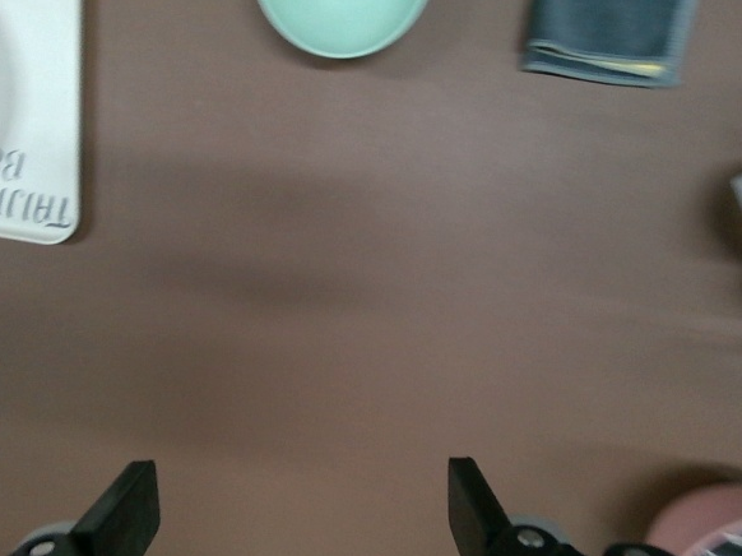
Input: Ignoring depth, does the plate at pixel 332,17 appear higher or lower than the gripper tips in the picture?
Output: higher
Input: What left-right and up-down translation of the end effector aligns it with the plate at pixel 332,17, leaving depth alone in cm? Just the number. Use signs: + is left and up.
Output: [-0.9, +25.4]
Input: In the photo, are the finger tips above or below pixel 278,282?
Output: below
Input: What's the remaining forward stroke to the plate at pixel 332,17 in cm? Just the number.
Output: 27.6
